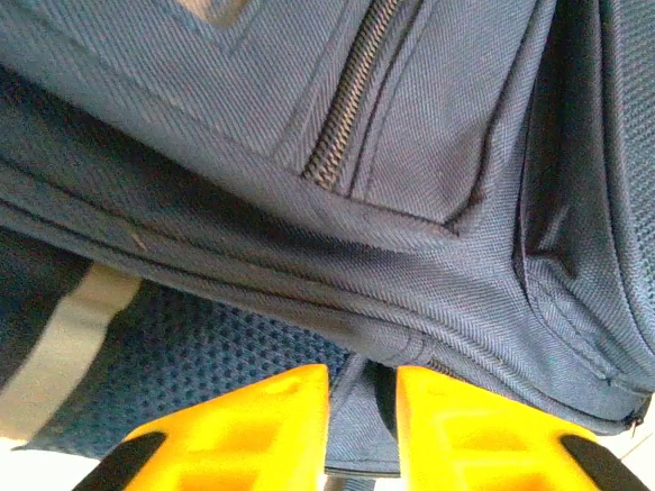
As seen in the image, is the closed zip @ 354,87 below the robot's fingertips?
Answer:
no
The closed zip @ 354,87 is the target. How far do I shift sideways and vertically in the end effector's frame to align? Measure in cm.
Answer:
left: 0.2cm, then up: 5.5cm
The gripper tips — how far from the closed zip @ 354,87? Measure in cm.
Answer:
6.6cm
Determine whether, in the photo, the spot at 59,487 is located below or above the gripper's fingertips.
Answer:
below
